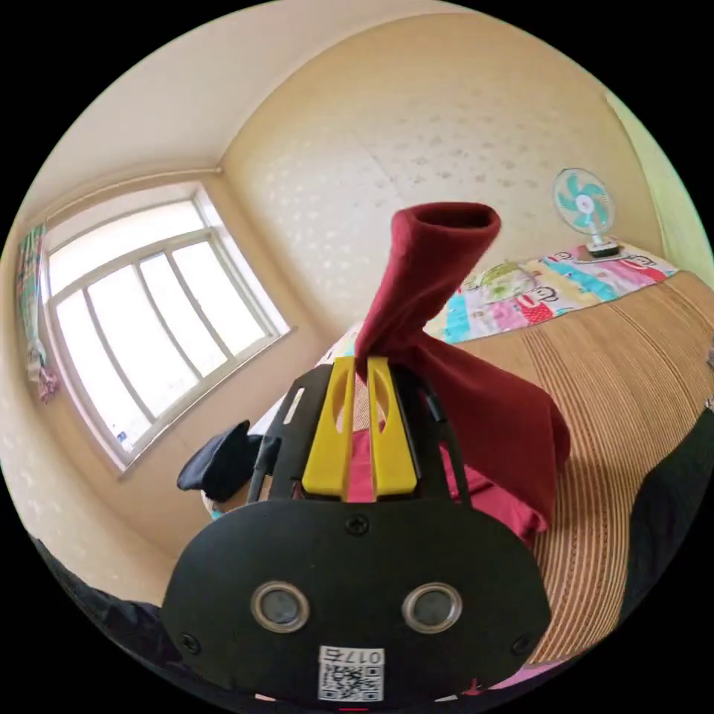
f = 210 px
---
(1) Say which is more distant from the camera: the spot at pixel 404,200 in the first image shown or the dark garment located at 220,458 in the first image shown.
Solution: the spot at pixel 404,200 in the first image shown
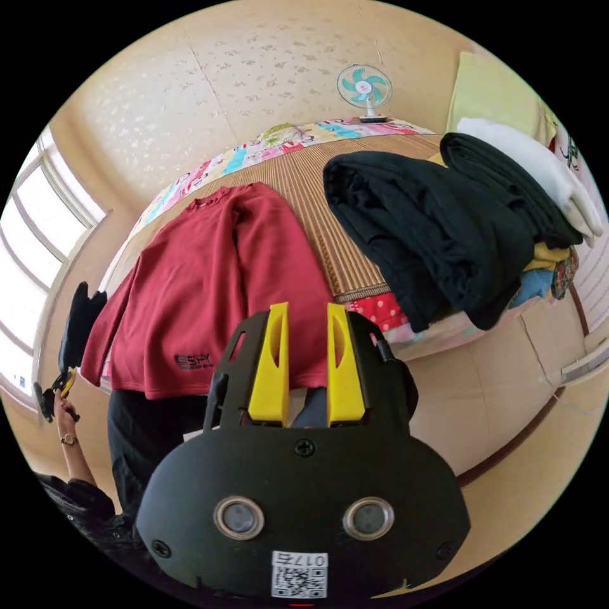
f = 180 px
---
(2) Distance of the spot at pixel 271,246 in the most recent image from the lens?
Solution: around 286 mm
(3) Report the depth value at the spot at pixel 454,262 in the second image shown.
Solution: around 139 mm
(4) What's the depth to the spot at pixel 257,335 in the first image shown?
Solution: around 1929 mm
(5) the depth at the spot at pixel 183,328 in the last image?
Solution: around 270 mm
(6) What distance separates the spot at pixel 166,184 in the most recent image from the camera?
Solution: around 1164 mm
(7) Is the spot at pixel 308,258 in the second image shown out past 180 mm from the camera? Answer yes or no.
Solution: yes
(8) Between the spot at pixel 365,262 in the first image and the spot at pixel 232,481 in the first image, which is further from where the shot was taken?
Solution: the spot at pixel 365,262 in the first image
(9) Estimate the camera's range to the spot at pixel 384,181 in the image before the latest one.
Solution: around 1139 mm
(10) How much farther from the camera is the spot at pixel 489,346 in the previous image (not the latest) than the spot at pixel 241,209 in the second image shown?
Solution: 270 mm
